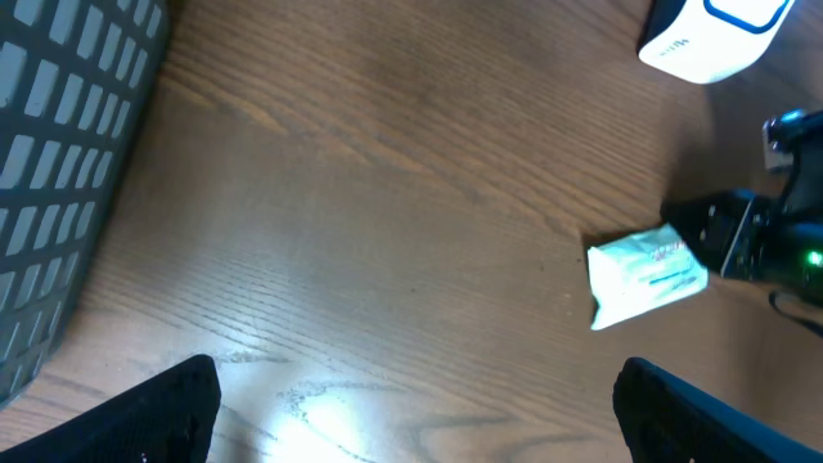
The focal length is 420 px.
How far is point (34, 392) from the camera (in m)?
0.327
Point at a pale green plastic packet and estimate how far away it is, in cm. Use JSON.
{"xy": [647, 272], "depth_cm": 40.6}
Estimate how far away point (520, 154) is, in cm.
38.8
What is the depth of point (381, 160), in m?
0.365
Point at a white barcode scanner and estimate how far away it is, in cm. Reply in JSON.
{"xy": [710, 36], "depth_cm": 35.1}
